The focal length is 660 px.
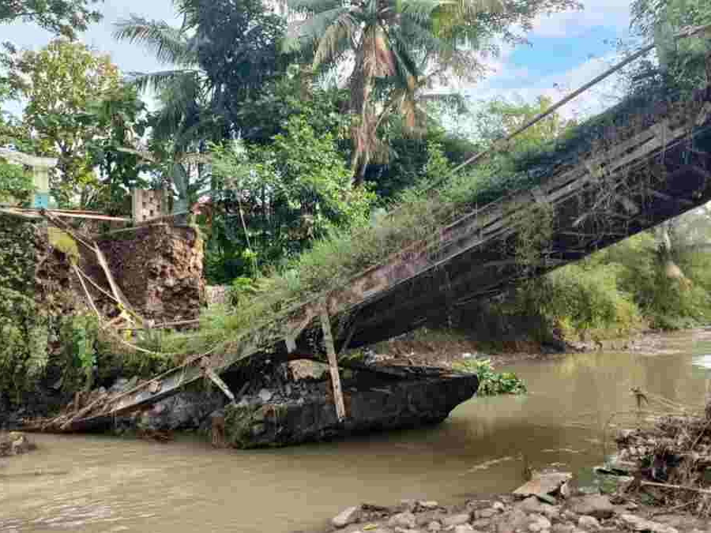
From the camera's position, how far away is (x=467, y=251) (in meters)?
8.14

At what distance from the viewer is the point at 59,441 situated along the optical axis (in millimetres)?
10036

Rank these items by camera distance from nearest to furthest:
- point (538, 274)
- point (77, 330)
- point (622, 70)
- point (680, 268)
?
point (622, 70), point (538, 274), point (77, 330), point (680, 268)

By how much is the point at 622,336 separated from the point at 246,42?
18198 mm

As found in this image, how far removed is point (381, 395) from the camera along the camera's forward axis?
1040cm

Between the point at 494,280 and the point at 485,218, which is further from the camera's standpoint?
the point at 494,280

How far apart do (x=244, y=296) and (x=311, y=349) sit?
1471mm

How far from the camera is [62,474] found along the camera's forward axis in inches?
314

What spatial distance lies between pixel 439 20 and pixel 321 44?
413 centimetres

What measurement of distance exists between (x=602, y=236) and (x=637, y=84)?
207 cm

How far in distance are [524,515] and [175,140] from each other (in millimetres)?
17666

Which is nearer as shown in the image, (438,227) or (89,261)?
(438,227)

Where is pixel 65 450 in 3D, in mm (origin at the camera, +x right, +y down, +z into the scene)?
(-4205, 2673, 9424)

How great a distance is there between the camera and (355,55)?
1998 centimetres

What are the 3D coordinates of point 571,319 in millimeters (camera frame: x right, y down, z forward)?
(8137, 1996, 25171)

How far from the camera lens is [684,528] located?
5102 millimetres

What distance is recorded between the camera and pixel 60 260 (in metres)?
11.9

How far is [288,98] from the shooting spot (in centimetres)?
1826

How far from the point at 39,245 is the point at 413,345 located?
12.1m

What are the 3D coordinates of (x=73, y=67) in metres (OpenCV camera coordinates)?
(-9.28, -6.54, 21.33)

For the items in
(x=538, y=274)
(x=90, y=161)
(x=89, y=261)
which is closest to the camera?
(x=538, y=274)

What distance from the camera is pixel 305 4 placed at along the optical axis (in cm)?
2018
